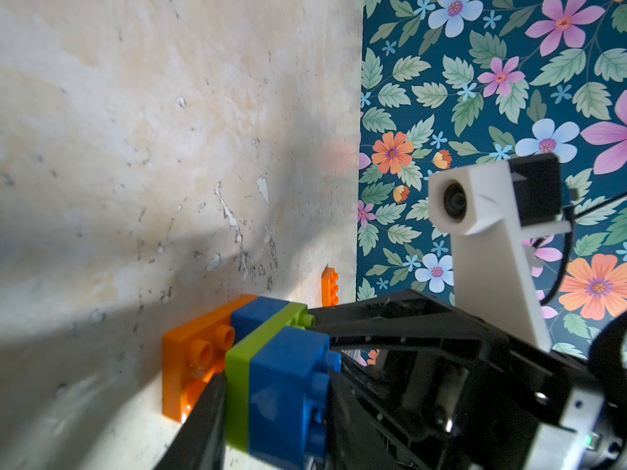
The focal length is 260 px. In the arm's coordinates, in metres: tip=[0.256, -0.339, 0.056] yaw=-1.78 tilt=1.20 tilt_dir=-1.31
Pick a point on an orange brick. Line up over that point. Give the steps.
Orange brick: pixel (196, 358)
Going straight down, the gripper lands at: (214, 368)
Offset right in the picture ≈ -0.011 m
Offset up in the picture ≈ 0.009 m
Picture right, in the arm's axes = (cos(yaw), sin(yaw)) = (cos(-1.78), sin(-1.78)) = (-0.208, -0.978)
Picture up, in the arm's axes = (-sin(yaw), cos(yaw)) = (0.978, -0.208)
Move = offset right × picture right + offset up × picture up = -0.011 × (-0.208, -0.978) + 0.009 × (0.978, -0.208) = (0.011, 0.009) m
New position = tip + move = (0.256, -0.339) + (0.011, 0.009) = (0.267, -0.330) m
Length of the move = √(0.011² + 0.009²) = 0.014 m
Lined up before moving (within 0.02 m)? 0.014 < 0.02, so yes
